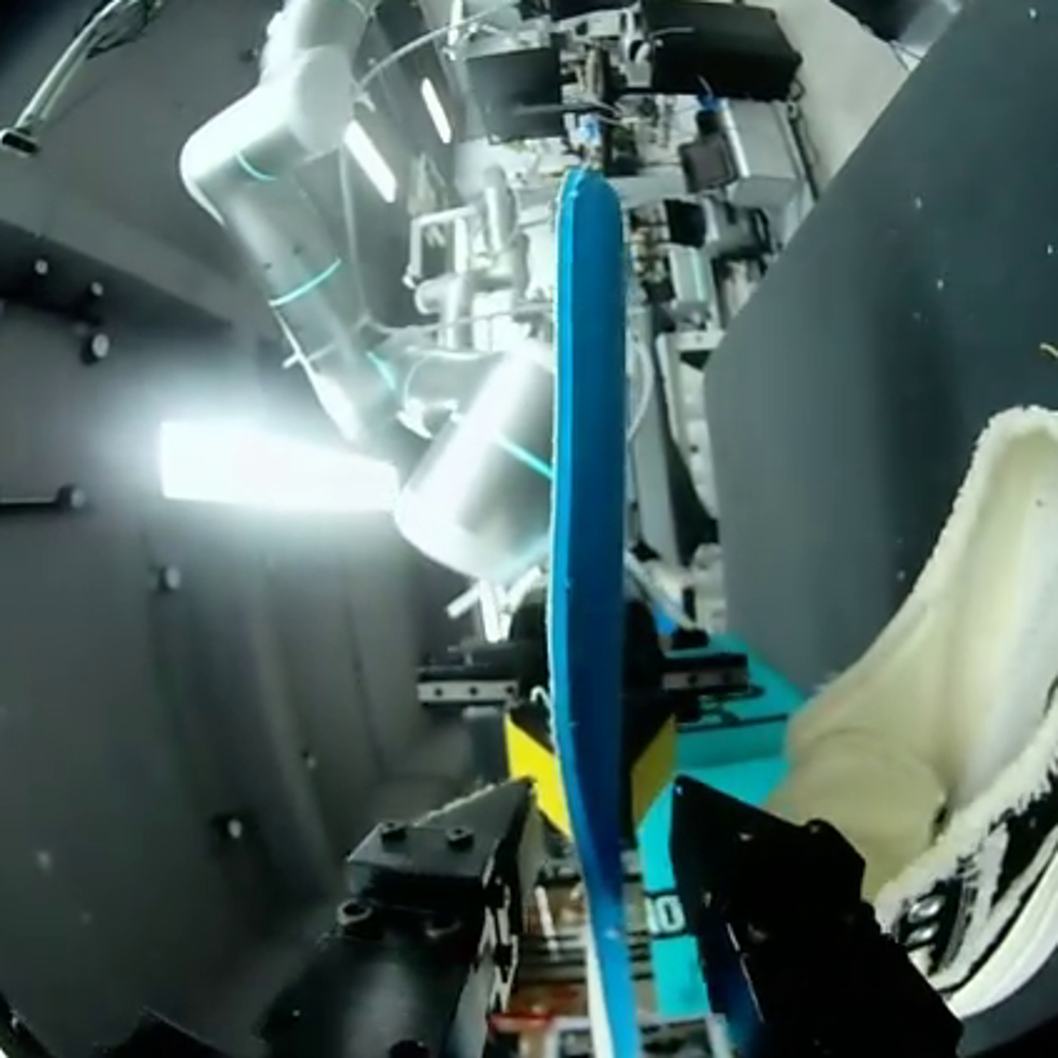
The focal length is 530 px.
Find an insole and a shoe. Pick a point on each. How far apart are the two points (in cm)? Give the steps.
Insole: at (589, 483), depth ≈ 8.0 cm
Shoe: at (1039, 686), depth ≈ 13.5 cm
Offset across the image ≈ 16.0 cm
Depth offset = 13.5 - 8.0 = 5.5 cm
Total distance = √(offset across the image² + depth offset²) = √(16.0² + 5.5²) = 16.9 cm
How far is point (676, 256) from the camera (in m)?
2.528
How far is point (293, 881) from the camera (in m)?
2.705
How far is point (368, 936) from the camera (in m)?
0.062
